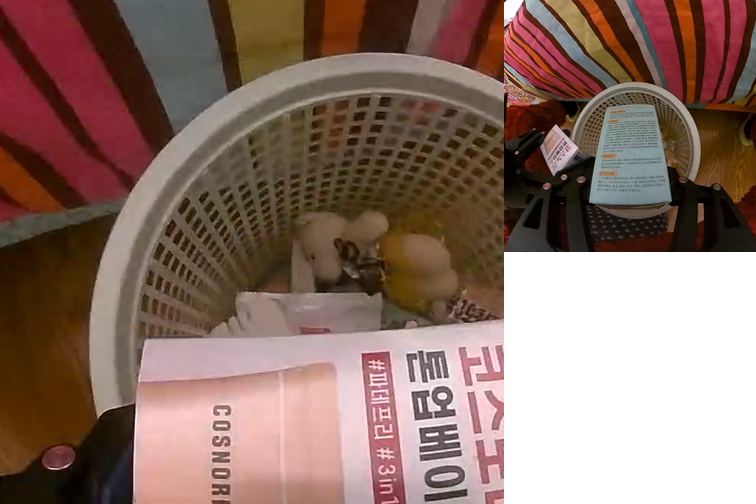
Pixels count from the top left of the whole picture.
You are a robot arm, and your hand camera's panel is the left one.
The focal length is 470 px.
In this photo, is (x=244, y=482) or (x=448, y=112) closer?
(x=244, y=482)

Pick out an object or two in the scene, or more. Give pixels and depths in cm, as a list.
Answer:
- white box (351,453): 6.9 cm
- trash basket (165,174): 17.8 cm

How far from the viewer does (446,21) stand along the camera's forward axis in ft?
0.62

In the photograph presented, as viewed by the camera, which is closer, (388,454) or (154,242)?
(388,454)

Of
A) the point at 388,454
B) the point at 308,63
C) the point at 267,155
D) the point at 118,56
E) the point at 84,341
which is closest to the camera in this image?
the point at 388,454

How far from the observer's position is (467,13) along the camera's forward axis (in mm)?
189

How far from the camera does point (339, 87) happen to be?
7.59 inches

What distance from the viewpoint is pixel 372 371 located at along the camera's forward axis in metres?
0.08

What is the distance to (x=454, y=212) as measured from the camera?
27.0 cm

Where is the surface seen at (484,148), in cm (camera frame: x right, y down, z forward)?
(11.6, -5.3, 21.4)

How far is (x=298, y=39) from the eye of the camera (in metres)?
0.19

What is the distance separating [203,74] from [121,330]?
11.1 centimetres

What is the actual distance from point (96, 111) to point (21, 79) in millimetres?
40

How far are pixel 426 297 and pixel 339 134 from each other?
110mm

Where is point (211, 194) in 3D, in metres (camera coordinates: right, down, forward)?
(-0.018, -0.025, 0.210)

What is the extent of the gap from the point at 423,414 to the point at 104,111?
176 mm

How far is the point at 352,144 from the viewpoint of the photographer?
9.29 inches

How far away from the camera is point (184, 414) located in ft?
0.26
